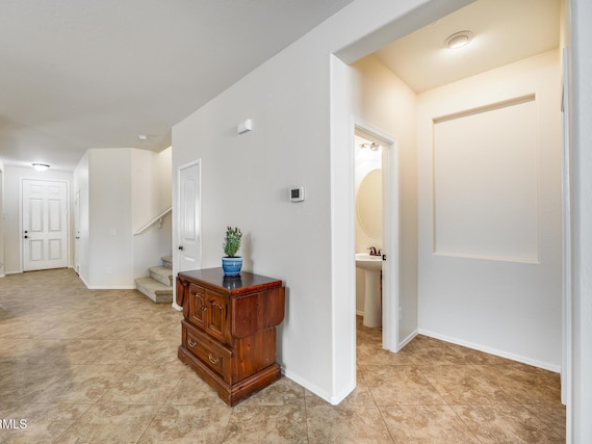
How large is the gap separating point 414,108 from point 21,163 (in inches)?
316

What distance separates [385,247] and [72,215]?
7.97 metres

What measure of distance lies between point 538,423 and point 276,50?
120 inches

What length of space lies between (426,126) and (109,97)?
3.38m

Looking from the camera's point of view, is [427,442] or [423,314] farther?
[423,314]

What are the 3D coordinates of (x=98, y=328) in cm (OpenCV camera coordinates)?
(-229, 123, 314)

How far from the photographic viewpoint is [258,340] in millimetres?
1997

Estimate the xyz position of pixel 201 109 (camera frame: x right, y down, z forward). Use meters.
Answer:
(-1.11, -1.31, 3.21)

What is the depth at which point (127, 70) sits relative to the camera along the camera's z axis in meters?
2.41

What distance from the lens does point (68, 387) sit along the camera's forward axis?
78.1 inches

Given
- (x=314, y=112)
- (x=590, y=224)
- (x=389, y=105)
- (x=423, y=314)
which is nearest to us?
(x=590, y=224)

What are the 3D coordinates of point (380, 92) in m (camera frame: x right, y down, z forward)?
(0.71, -1.10, 2.39)

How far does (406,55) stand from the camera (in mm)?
2323

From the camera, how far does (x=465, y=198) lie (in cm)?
280

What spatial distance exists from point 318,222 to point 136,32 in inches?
73.2

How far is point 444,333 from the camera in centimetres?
287

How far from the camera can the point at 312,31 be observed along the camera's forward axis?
1.97 m

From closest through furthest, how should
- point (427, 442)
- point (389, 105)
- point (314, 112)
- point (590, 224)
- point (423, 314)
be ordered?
point (590, 224) < point (427, 442) < point (314, 112) < point (389, 105) < point (423, 314)

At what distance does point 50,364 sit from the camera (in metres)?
2.31

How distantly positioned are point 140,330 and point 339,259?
2.57 metres

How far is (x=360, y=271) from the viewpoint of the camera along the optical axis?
3601mm

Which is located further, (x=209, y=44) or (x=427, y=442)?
(x=209, y=44)

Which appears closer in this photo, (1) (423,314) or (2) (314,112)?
(2) (314,112)
